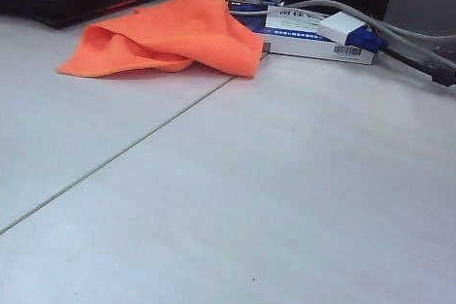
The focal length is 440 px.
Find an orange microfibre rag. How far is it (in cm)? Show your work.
Position in the image: (188, 28)
Opposite edges: (84, 30), (249, 30)
Apparent size = 249 - 84 = 165 px
True size: about 19.3 cm
Distance from the camera = focal length * true size / apparent size = 440 * 19.3 / 165 = 51.5 cm
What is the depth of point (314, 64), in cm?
52.8
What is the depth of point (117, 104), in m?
0.441
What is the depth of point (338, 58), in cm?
53.4
